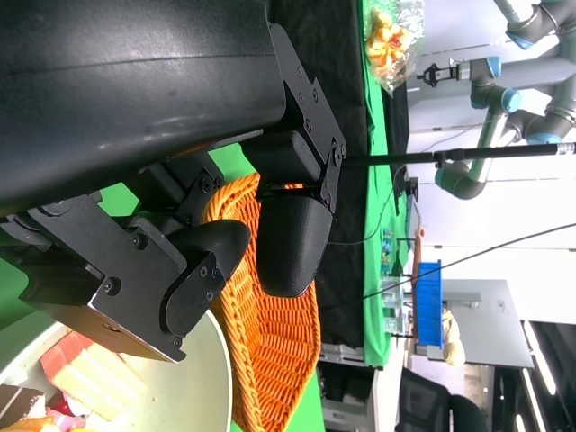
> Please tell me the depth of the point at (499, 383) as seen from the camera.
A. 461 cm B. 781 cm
A. 461 cm
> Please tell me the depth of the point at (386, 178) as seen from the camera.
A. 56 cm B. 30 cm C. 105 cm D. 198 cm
C. 105 cm
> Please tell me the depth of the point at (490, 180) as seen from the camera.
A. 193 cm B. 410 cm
A. 193 cm
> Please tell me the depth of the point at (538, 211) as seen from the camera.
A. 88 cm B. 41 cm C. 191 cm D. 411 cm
C. 191 cm
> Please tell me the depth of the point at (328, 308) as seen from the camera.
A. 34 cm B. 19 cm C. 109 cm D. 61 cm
C. 109 cm
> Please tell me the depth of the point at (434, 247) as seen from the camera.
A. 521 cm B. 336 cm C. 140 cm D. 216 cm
D. 216 cm
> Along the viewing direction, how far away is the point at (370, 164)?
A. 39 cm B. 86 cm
B. 86 cm
